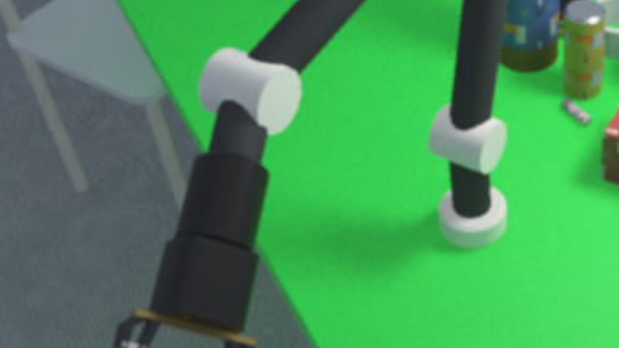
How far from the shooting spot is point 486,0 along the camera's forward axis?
1.02 m

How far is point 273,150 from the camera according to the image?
1.36m

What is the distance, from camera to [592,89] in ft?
4.34

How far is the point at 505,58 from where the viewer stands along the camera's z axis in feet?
4.60

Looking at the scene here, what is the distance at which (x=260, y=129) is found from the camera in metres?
0.88
